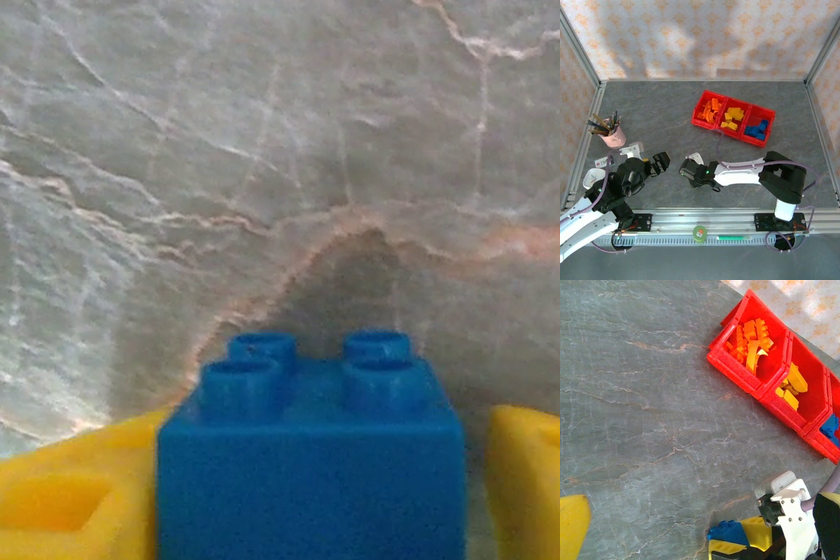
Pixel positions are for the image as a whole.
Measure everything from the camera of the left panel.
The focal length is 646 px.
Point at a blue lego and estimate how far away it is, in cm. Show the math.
Pixel: (307, 465)
Endpoints: (157, 463), (465, 463)
Apparent size = 465 − 157 = 308 px
Physical size ≈ 3.3 cm
Distance from the camera = focal length × physical size ÷ apparent size = 646 × 3.3 ÷ 308 = 6.9 cm
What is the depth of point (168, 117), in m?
0.098
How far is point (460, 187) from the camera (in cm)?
9.7
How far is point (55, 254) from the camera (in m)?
0.097
